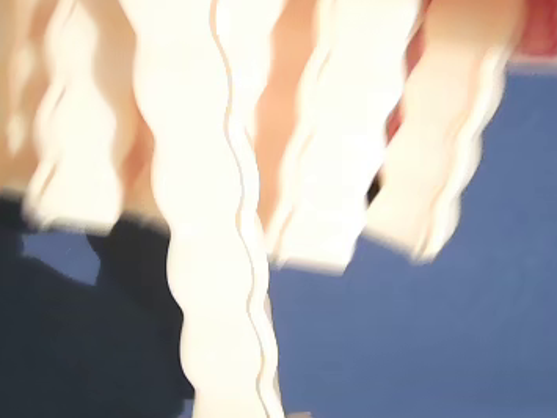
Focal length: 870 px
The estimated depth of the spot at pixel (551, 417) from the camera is 16.4 centimeters.
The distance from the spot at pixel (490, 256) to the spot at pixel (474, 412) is 3.2 centimeters.
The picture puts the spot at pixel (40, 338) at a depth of 15.9 centimeters.
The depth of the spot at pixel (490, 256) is 15.6 centimeters.
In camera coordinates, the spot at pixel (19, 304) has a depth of 15.7 centimeters.
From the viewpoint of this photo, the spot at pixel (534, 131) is 15.1 centimeters away.
